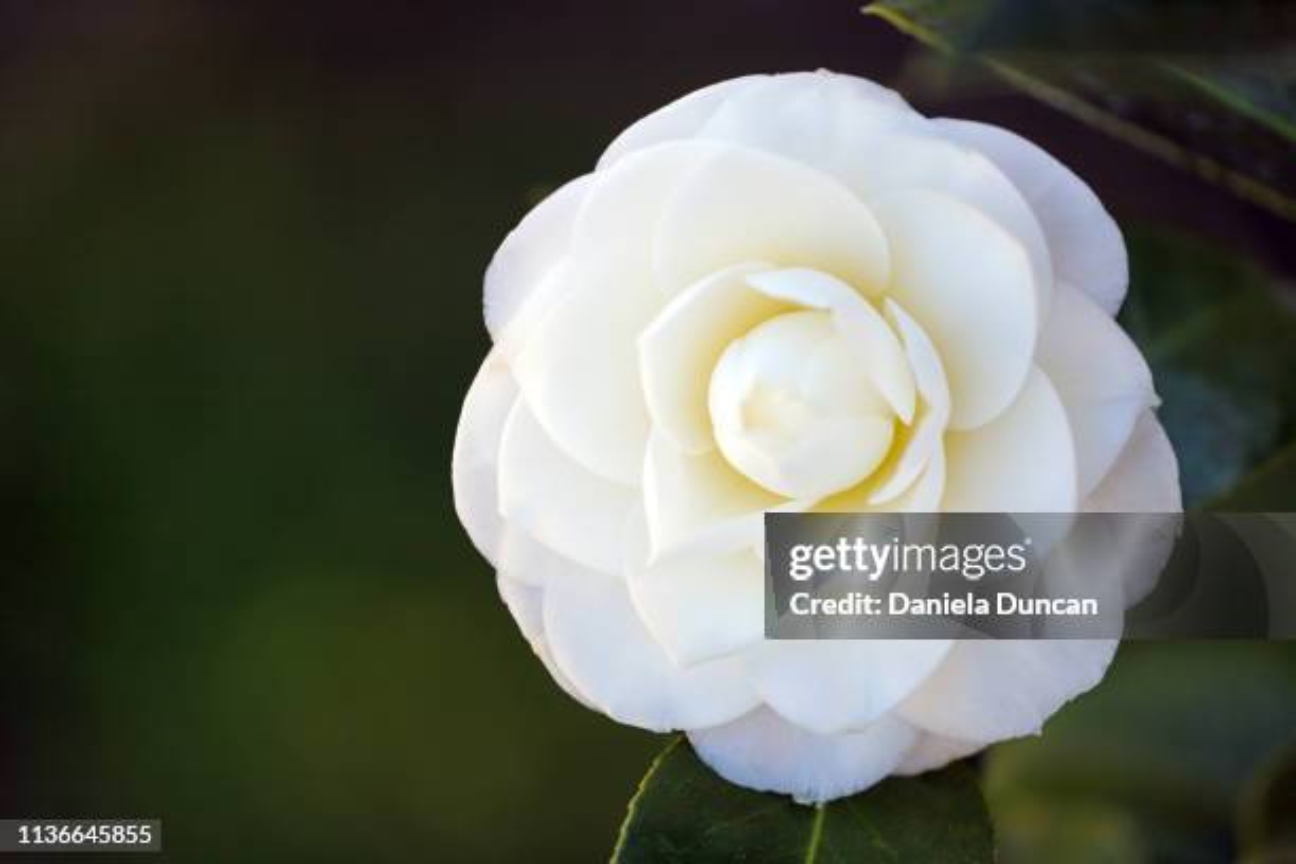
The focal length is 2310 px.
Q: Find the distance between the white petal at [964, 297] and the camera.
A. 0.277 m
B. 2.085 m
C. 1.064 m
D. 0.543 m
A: A
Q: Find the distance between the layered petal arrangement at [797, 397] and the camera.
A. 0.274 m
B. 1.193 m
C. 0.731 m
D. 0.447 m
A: A
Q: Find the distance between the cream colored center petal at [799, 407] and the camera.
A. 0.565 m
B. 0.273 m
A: B
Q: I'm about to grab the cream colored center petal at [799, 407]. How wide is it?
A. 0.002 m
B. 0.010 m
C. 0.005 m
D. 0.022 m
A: D
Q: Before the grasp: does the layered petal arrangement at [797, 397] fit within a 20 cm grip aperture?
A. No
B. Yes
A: B
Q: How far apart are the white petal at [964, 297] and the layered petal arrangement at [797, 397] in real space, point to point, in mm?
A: 24 mm.
